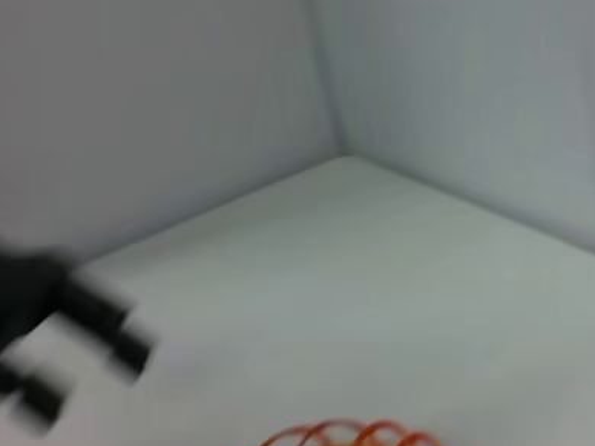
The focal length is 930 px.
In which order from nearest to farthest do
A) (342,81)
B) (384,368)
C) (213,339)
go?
(384,368)
(213,339)
(342,81)

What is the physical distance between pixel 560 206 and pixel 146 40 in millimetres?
417

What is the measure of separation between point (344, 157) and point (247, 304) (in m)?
0.289

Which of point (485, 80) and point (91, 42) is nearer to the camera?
point (485, 80)

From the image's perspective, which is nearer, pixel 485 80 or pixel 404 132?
pixel 485 80

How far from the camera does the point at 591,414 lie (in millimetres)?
490

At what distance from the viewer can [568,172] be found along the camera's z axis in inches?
25.47

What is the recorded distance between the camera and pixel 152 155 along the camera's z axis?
902 mm

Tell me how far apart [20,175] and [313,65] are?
11.82 inches

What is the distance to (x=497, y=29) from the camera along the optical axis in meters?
0.661

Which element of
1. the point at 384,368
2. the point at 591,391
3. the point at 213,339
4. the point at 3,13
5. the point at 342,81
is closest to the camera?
the point at 591,391

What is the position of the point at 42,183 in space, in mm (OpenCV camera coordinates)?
(-229, -36, 868)

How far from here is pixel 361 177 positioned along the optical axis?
90.1 centimetres

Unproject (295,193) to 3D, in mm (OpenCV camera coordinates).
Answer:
(-2, -28, 907)

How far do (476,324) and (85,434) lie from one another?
0.265 metres

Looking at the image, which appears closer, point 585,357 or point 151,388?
point 585,357

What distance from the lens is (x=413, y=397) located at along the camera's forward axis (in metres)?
0.551

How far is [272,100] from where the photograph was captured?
937 mm

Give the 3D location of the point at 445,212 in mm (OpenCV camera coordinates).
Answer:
(124, -9, 773)

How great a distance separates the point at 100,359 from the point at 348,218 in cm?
24.2

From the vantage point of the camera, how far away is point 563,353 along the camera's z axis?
54.6cm

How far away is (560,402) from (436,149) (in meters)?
0.343

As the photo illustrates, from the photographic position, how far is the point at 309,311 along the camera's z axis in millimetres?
683
